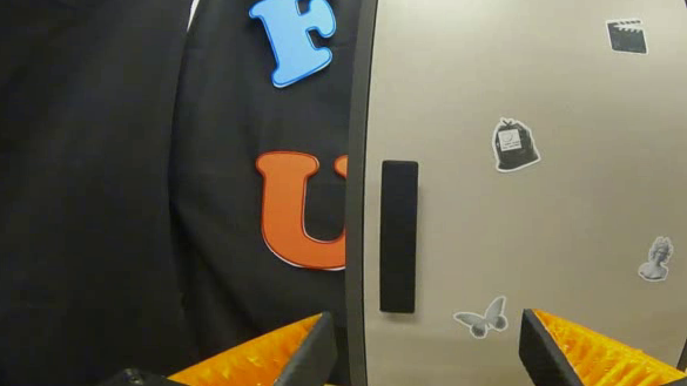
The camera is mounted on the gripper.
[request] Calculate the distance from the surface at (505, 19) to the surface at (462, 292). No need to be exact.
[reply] 29cm
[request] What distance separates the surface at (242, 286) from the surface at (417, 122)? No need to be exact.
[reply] 73cm
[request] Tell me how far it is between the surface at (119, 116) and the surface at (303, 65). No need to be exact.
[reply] 48cm
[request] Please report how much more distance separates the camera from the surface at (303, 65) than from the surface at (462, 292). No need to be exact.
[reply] 58cm
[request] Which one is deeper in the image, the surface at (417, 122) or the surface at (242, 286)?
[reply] The surface at (242, 286)
